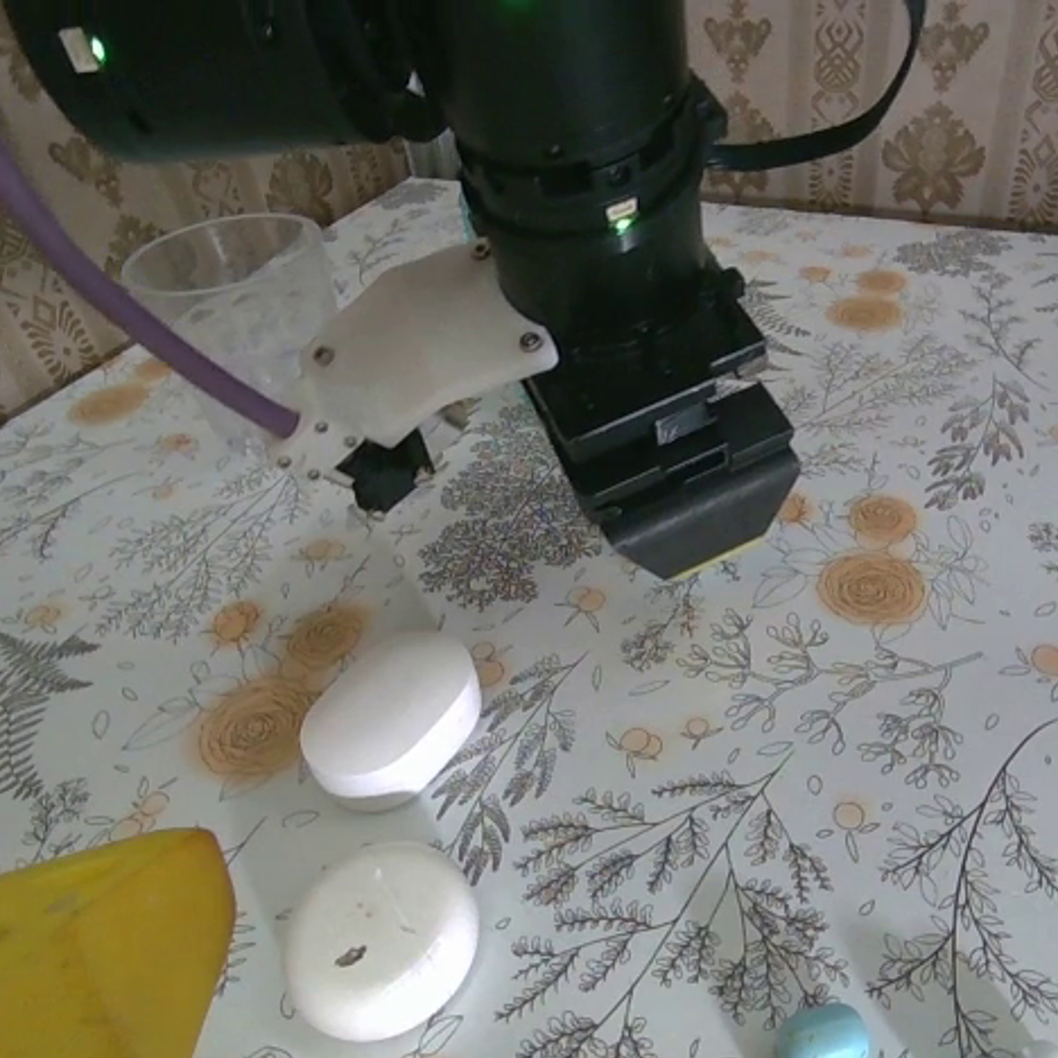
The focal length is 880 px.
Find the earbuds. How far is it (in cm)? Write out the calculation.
Pixel: (826, 1041)
Edges: (777, 1048), (869, 1037)
Apparent span = sqrt((869 - 777)**2 + (1048 - 1037)**2) = 93 px
Real span ~ 2.1 cm
Distance from the camera = focal length * real span / apparent span = 880 * 2.1 / 93 = 19.9 cm
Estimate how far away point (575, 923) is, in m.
0.238
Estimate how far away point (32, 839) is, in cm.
26.8
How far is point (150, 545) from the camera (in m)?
0.374
